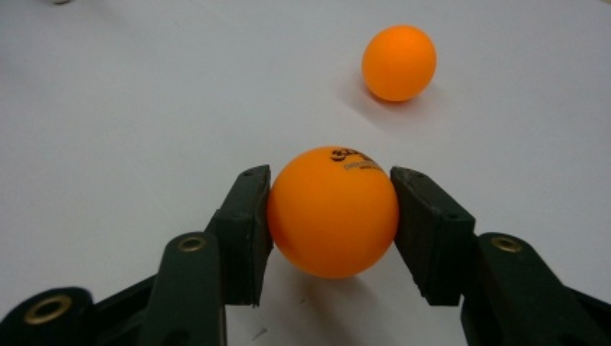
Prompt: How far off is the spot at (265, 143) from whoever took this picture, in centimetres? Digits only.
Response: 16.2

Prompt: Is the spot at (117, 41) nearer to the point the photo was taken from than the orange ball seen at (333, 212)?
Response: no

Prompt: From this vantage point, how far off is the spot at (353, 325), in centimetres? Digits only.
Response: 11.7

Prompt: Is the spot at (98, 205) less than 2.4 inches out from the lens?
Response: no

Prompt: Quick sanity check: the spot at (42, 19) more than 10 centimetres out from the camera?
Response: yes

